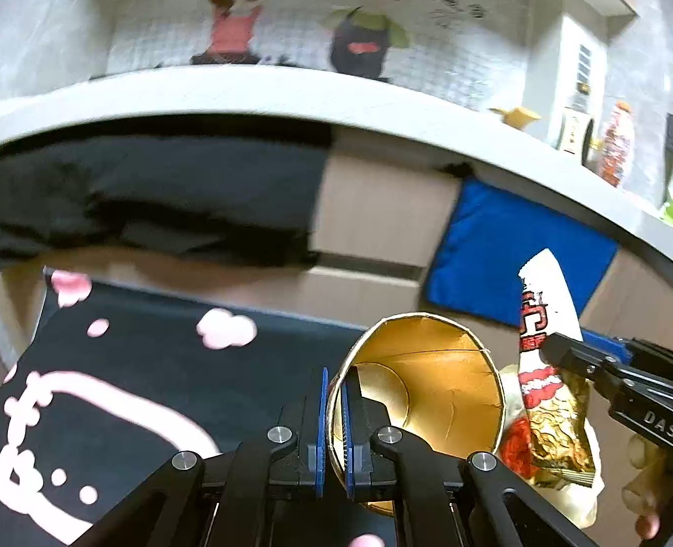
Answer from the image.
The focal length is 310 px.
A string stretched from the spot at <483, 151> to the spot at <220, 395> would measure 412 mm.
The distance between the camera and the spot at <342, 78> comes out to 271 mm.
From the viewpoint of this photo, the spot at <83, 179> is 281 mm away.
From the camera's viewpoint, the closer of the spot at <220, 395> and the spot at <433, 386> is the spot at <433, 386>.
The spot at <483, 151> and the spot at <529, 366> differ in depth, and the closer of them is the spot at <529, 366>.
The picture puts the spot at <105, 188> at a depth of 280 mm.
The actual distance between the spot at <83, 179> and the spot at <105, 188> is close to 53 mm.
